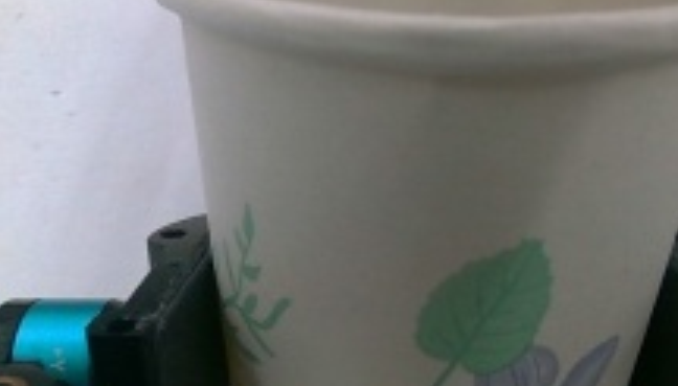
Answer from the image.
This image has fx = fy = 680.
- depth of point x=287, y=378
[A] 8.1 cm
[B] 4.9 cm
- [A] 8.1 cm
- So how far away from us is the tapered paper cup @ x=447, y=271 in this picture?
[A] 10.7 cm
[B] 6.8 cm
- [B] 6.8 cm
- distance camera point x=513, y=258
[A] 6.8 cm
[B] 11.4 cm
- [A] 6.8 cm
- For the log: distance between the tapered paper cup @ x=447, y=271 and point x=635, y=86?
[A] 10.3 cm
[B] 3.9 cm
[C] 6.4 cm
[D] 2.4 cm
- [D] 2.4 cm
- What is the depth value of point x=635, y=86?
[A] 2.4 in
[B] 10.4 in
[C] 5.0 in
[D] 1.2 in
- [A] 2.4 in
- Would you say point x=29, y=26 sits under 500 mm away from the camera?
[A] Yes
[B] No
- [A] Yes
